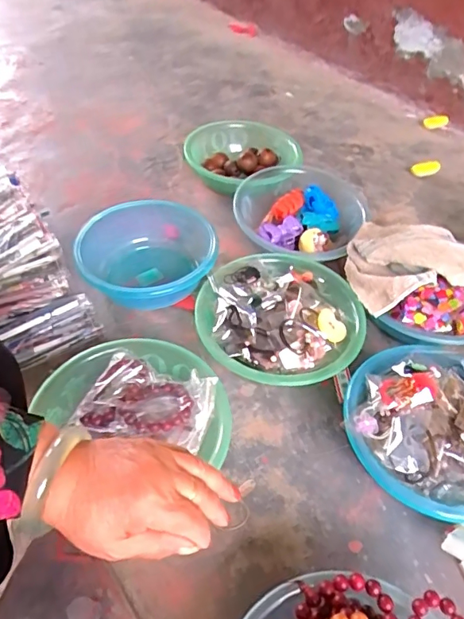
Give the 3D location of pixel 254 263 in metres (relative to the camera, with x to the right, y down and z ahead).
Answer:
(0.035, -0.070, 0.730)

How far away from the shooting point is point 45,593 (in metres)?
0.666

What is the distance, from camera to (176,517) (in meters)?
0.314

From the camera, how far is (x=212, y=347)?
646mm

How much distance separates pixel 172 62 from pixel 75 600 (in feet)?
4.334

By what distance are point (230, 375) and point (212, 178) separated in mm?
432

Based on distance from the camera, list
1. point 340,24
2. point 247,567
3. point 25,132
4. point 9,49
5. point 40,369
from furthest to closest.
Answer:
1. point 9,49
2. point 340,24
3. point 25,132
4. point 40,369
5. point 247,567

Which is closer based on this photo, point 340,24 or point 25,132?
point 25,132

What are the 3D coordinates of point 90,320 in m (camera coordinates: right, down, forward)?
(-0.215, 0.016, 0.724)

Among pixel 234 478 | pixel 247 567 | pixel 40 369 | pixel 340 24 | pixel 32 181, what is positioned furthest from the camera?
pixel 340 24

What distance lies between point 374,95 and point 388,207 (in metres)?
0.465

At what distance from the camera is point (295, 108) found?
121.8 centimetres

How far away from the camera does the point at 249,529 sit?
1.817 feet

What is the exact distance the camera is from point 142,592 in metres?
0.523

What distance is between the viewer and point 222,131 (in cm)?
102.6

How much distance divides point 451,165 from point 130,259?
0.758 meters

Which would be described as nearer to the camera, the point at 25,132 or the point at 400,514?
the point at 400,514

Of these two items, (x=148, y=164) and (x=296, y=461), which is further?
(x=148, y=164)

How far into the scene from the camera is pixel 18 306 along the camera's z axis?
74.2cm

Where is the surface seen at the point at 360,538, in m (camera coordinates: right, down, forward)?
(0.149, 0.265, 0.554)

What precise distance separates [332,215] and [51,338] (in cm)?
52.7

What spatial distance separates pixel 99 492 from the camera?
12.04 inches

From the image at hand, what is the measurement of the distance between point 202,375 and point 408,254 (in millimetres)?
348
